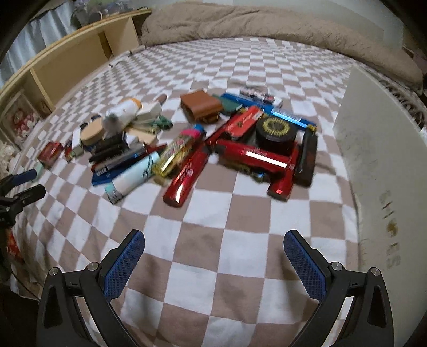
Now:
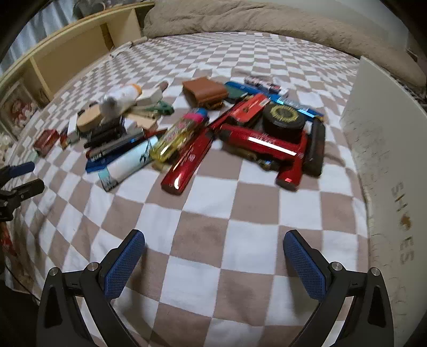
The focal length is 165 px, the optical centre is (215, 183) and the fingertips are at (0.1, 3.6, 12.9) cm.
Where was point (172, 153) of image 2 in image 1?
[172, 168]
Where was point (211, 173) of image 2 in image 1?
[208, 187]
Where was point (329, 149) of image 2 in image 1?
[320, 158]
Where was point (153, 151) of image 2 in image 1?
[155, 166]
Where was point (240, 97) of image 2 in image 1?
[235, 109]
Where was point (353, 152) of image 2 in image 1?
[345, 159]
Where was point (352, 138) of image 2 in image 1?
[344, 146]
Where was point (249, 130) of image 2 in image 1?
[242, 145]
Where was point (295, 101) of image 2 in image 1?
[289, 111]
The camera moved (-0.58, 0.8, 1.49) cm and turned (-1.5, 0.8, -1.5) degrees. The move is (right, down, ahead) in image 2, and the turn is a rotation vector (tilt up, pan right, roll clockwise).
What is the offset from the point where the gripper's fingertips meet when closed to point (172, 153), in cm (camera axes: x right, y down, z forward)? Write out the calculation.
Match in image 1: (172, 168)
Lens distortion: small
With the camera's turn undone = (172, 168) rotated by (1.5, -0.8, 1.5) degrees = (170, 162)
Shift in y = 162 - 153 = 9 px, too small to triangulate
Estimated depth ~ 16.0 cm
Right of the camera ~ -4.2 cm
Down from the camera ~ -3.1 cm
Offset = (right, down, depth) - fingertips = (-4.2, -3.1, 16.0) - (0.1, 3.6, 12.9) = (-4.3, -6.7, 3.1) cm
Between the fingers? no
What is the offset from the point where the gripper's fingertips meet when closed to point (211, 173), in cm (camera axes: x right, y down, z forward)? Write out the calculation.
Match in image 1: (208, 187)
Lens distortion: small
With the camera's turn undone = (208, 187) rotated by (1.5, -0.8, 1.5) degrees = (206, 182)
Shift in y = 182 - 173 = 9 px, too small to triangulate
Estimated depth ~ 15.4 cm
Right of the camera = (x - centre x) * depth / focal length = (211 - 215) * 15.4 / 165 = -0.4 cm
Down from the camera = (y - centre y) * depth / focal length = (173 - 183) * 15.4 / 165 = -0.9 cm
Offset = (right, down, depth) - fingertips = (-0.4, -0.9, 15.4) - (0.1, 3.6, 12.9) = (-0.5, -4.5, 2.5) cm
Between the fingers? no
